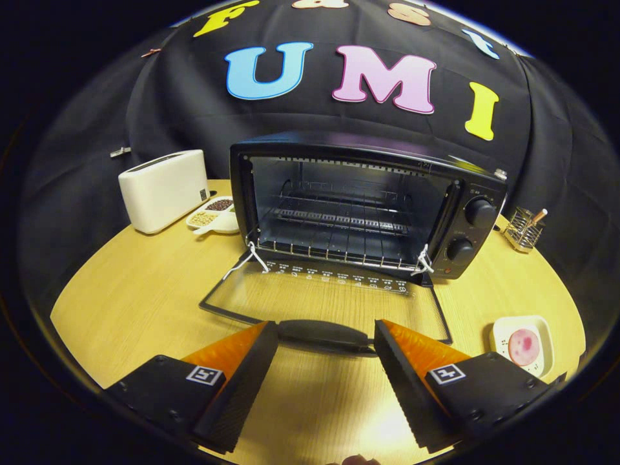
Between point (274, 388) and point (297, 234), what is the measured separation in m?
0.27

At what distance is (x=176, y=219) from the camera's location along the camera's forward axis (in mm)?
433

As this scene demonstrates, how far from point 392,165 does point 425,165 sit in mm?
38

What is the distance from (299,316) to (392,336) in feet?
0.52

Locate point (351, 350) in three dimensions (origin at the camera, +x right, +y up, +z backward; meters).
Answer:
(0.041, -0.140, -0.185)

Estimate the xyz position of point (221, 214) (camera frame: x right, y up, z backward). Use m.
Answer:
(-0.195, 0.046, -0.435)

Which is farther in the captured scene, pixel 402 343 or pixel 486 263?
pixel 486 263

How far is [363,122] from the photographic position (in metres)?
0.62

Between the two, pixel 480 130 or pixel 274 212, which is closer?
pixel 274 212

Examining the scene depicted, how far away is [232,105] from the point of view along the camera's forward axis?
59.4 cm

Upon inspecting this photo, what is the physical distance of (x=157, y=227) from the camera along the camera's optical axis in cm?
38.4

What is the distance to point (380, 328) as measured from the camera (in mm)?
123

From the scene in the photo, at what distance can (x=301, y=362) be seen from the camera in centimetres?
18.8

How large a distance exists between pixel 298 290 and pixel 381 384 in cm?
17.9

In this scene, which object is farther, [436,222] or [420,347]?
[436,222]

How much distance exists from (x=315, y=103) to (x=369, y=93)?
191 mm

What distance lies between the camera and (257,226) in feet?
0.98

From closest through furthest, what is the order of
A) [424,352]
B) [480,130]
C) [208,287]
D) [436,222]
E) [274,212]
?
[424,352] → [436,222] → [208,287] → [274,212] → [480,130]

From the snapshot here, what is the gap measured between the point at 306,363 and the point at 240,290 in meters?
0.15

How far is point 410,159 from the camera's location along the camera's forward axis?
7.59 inches

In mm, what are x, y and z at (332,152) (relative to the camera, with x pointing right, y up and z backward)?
(22, 96, -206)

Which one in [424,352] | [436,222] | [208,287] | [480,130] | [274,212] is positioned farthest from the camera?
[480,130]

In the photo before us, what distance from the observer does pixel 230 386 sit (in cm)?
6.0
